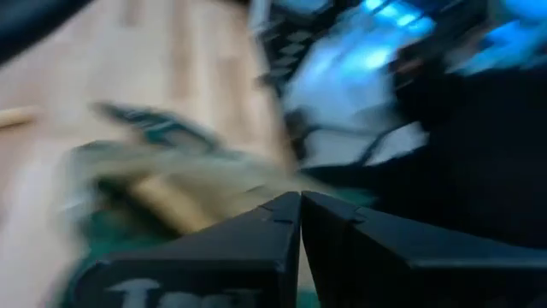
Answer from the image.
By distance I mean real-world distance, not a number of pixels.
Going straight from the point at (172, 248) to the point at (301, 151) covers 403 millimetres.
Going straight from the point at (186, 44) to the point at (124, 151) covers 382 millimetres.
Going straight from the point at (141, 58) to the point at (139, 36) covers 61 millimetres.
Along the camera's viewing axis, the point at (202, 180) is 221 millimetres out.
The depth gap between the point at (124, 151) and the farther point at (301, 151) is 243 millimetres.
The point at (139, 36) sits 472 millimetres from the camera.
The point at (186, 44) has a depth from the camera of 516 millimetres.
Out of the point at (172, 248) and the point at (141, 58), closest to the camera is the point at (172, 248).
